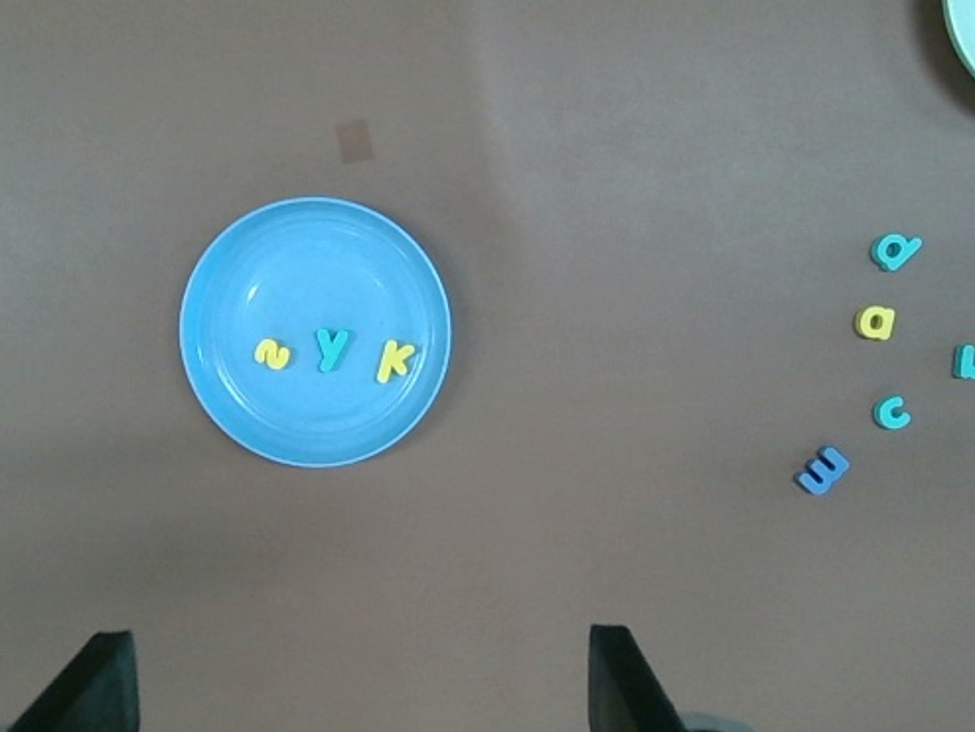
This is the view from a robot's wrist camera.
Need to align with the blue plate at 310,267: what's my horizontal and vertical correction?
left by 2.7 inches; up by 3.6 inches
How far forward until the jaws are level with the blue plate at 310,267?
16.5 inches
